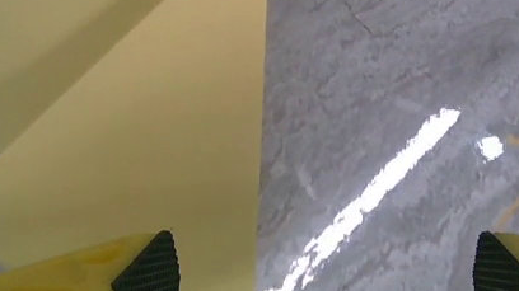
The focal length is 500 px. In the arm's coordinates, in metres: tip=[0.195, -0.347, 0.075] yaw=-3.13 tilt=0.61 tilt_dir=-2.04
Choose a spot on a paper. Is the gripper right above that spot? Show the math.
Paper: at (97, 22)
Spot straight below the gripper: (264, 206)
Offset right in the picture ≈ -0.042 m
Offset up in the picture ≈ 0.045 m
Picture right, in the arm's axes = (cos(yaw), sin(yaw)) = (cos(-3.13), sin(-3.13)) = (-1.000, -0.012)
Picture up, in the arm's axes = (-sin(yaw), cos(yaw)) = (0.012, -1.000)
Move = offset right × picture right + offset up × picture up = -0.042 × (-1.000, -0.012) + 0.045 × (0.012, -1.000) = (0.043, -0.044) m
Goal = tip + move = (0.195, -0.347) + (0.043, -0.044) = (0.238, -0.391) m
Length of the move = √(0.043² + (-0.044)²) = 0.062 m
Lined up (within 0.02 m)? 0.062 ≥ 0.02, so no
